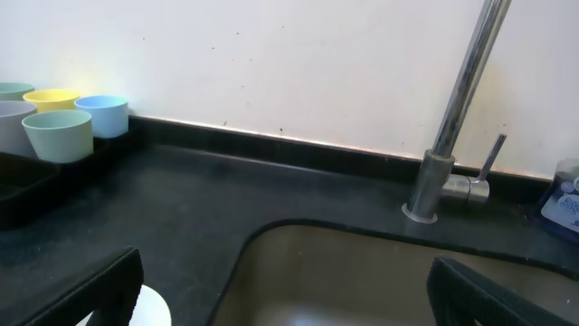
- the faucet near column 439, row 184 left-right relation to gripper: right
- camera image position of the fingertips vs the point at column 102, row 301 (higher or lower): higher
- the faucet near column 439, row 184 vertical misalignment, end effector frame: 0.128 m down
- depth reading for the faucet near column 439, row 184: 0.382 m
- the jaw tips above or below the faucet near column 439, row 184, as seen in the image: below
